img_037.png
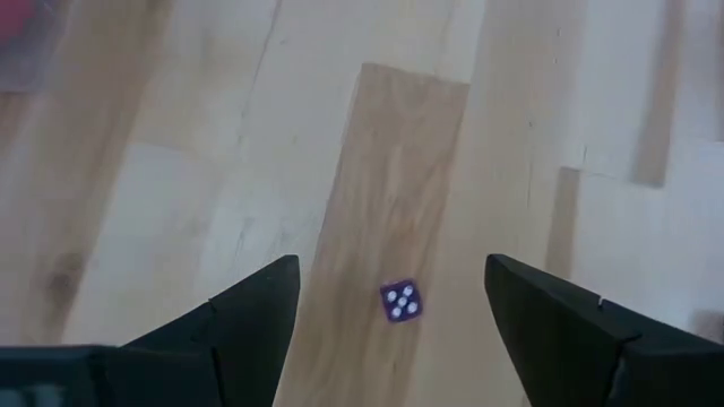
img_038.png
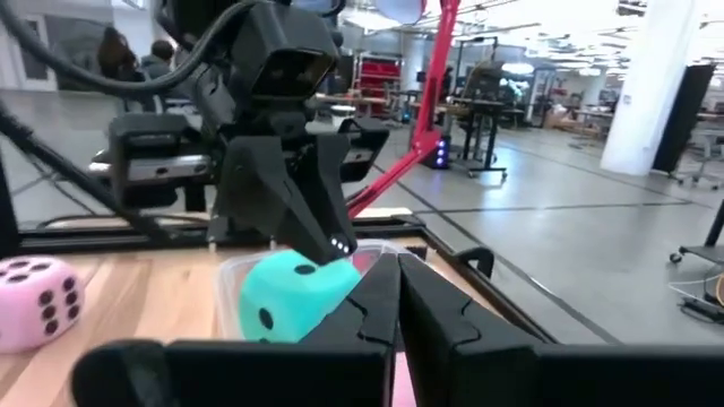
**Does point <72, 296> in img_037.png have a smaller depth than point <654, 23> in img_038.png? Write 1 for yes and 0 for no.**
1

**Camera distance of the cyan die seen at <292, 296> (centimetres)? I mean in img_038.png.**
26.8 centimetres

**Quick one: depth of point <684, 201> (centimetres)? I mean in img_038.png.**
443.9 centimetres

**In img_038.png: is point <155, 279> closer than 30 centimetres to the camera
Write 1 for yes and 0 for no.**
0

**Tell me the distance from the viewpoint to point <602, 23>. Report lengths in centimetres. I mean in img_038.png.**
554.8 centimetres

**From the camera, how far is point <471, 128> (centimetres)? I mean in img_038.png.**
452.4 centimetres

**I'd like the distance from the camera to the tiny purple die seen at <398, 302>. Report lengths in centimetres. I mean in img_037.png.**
14.1 centimetres

